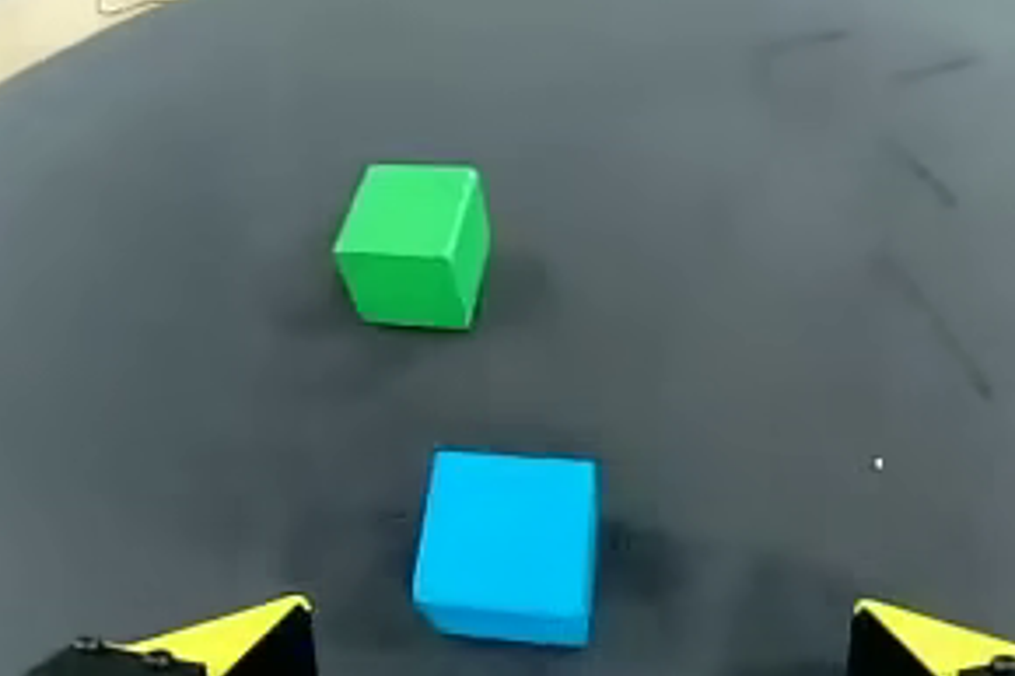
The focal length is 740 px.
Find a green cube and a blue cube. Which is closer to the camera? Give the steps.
Green cube: at (418, 229), depth ≈ 17.0 cm
Blue cube: at (512, 520), depth ≈ 12.6 cm
Compare the depths: 12.6 < 17.0
Closer: blue cube
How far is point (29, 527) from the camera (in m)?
0.155
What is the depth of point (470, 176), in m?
0.178
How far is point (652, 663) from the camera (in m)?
0.140
